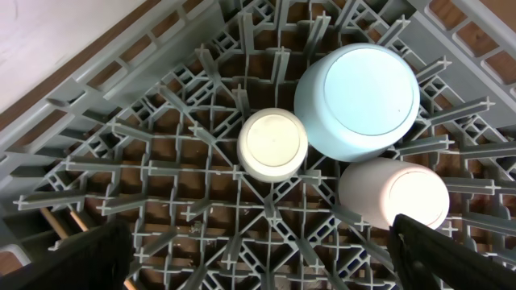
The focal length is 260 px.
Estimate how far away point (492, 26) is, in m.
0.235
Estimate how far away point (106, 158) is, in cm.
31.4
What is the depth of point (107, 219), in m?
0.317
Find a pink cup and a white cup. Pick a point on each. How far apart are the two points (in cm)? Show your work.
Pink cup: at (393, 196), depth ≈ 21.8 cm
White cup: at (272, 144), depth ≈ 21.9 cm
Offset across the image ≈ 11.0 cm
Depth offset = 21.9 − 21.8 = 0.1 cm
Straight-line distance = √(offset across the image² + depth offset²) = √(11.0² + 0.1²) = 11.0 cm
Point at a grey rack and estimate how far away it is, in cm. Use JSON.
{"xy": [161, 161], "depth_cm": 32.3}
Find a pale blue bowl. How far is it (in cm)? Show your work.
Position in the image: (356, 101)
Opposite edges: (326, 55), (387, 147)
Size in pixels = √((387 − 326)² + (147 − 55)²) = 110 px
Real size ≈ 9.9 cm
Distance from the camera = focal length × real size ÷ size in pixels = 260 × 9.9 ÷ 110 = 23.4 cm
